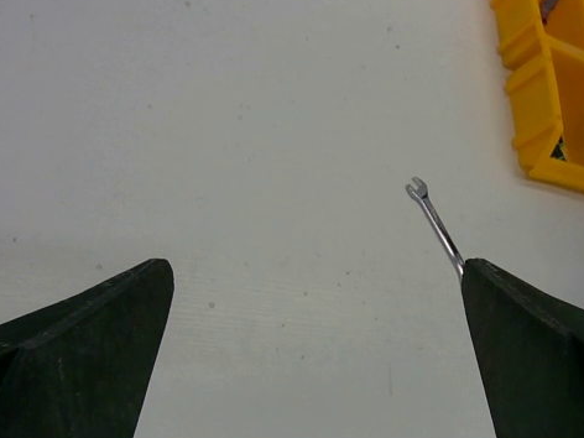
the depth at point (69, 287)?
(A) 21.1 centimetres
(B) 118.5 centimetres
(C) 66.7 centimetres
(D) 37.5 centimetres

(D)

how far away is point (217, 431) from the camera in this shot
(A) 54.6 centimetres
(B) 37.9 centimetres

(B)

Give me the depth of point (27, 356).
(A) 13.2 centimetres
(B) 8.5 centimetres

(B)

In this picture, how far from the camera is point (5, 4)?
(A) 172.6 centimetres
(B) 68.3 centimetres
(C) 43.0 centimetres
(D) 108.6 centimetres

(C)

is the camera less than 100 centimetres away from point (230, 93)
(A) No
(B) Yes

(B)

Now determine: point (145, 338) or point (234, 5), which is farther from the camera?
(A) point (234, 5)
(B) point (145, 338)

(A)

